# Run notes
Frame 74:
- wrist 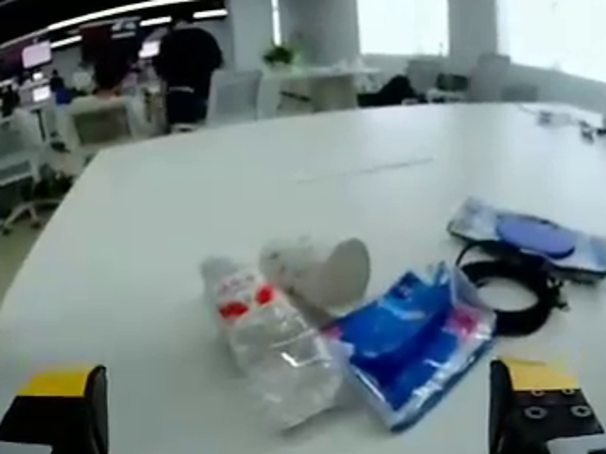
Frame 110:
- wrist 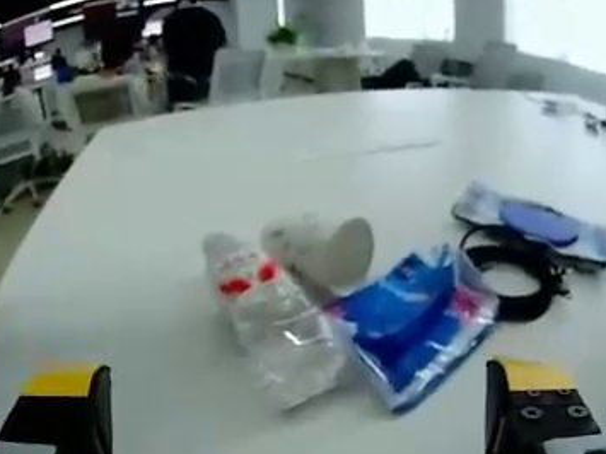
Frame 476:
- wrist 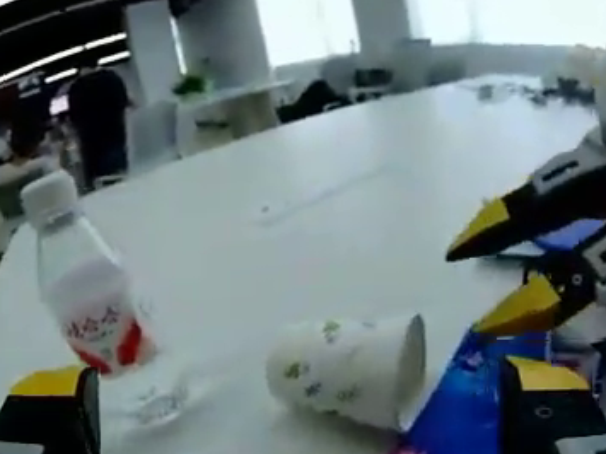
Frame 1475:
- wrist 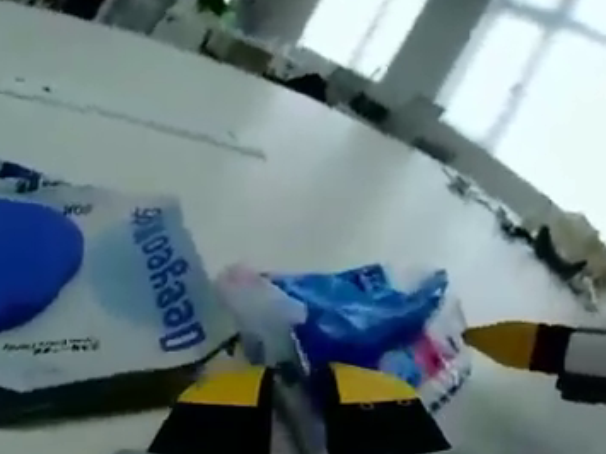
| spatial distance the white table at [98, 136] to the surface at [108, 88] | 0.13 m |
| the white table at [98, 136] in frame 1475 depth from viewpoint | 0.24 m |
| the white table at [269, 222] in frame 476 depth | 0.49 m |
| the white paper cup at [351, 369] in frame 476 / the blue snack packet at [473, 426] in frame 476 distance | 0.08 m |
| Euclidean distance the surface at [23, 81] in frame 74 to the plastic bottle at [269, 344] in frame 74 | 3.74 m |
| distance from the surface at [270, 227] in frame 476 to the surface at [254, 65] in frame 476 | 4.86 m |
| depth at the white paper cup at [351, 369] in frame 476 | 0.17 m |
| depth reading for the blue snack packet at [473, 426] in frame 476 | 0.16 m |
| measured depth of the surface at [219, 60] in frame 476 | 5.32 m |
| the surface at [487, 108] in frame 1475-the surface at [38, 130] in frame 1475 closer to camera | the surface at [38, 130] in frame 1475 |
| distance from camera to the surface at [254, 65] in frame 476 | 4.73 m |
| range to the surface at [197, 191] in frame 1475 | 0.25 m |
